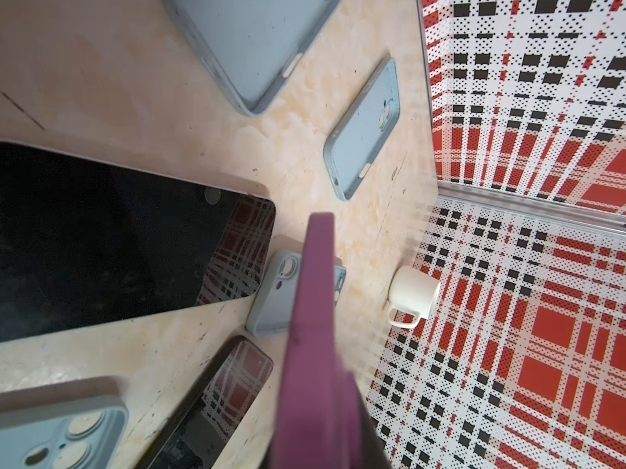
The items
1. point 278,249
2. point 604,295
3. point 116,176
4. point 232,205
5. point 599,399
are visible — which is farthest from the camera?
point 604,295

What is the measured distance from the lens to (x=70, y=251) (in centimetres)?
11.6

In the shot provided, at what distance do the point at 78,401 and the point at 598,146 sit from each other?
2.422 feet

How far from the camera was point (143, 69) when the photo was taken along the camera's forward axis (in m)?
0.12

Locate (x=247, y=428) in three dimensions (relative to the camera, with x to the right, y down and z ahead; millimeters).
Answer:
(-64, 182, 277)

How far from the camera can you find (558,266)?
2.091 feet

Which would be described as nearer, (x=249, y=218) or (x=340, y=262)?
(x=249, y=218)

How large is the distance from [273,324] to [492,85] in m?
0.52

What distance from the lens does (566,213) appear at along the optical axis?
64.2 cm

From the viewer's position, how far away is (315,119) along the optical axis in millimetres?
233

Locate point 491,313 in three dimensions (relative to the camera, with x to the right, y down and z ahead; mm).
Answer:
(450, 185, 671)

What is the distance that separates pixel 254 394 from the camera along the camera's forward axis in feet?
0.83

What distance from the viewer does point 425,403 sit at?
26.74 inches

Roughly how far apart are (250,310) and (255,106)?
0.15 metres

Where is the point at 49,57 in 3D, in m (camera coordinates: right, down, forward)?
(-0.094, -0.059, 0.102)

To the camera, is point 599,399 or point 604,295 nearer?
point 599,399

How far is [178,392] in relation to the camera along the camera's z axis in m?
0.19

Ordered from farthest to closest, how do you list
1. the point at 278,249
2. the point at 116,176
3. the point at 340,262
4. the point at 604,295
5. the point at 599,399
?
the point at 604,295 > the point at 599,399 > the point at 340,262 > the point at 278,249 > the point at 116,176

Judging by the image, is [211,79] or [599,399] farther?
[599,399]

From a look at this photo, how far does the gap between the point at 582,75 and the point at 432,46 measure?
0.22 metres

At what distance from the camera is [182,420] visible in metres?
0.19

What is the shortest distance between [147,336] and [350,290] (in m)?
0.29

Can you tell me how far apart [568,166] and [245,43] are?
672 mm
